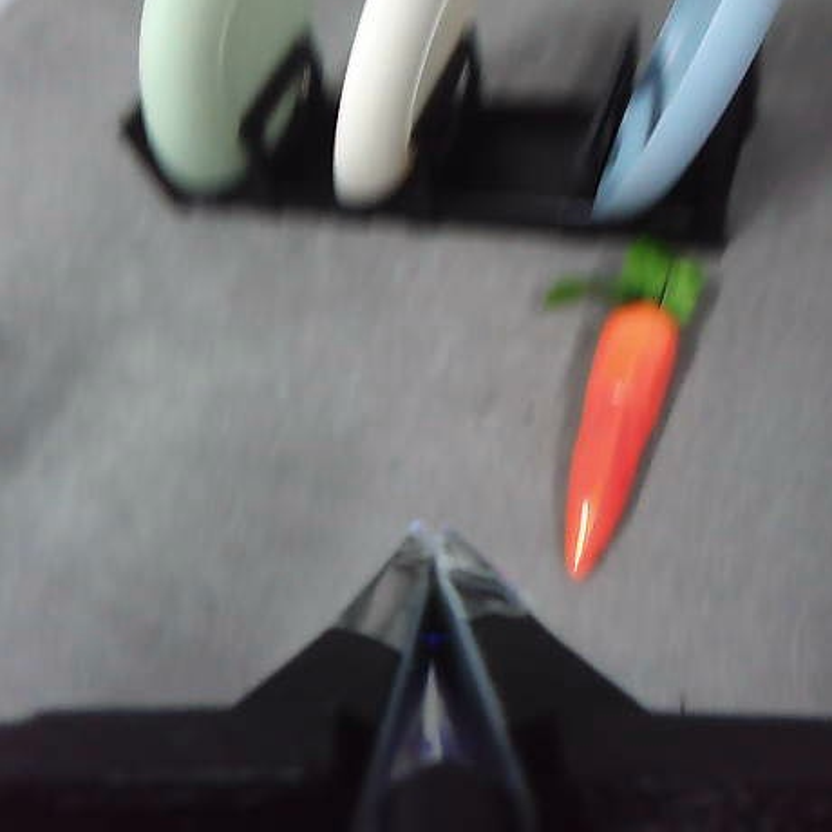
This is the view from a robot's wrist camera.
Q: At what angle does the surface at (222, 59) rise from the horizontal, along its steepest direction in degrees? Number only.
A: 70
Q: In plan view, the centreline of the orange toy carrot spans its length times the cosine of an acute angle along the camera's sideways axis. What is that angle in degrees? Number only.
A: 66
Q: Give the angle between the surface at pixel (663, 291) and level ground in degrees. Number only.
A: 27
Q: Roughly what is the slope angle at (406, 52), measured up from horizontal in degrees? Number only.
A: 76
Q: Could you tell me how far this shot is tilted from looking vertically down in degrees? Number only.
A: 36
